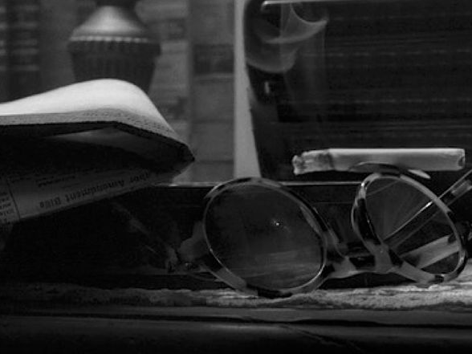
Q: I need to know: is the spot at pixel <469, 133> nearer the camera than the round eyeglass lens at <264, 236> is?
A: no
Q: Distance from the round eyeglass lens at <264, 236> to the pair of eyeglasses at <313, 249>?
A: 25 mm
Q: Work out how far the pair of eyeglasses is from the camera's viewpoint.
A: 681 mm
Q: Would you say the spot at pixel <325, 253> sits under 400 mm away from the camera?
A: no
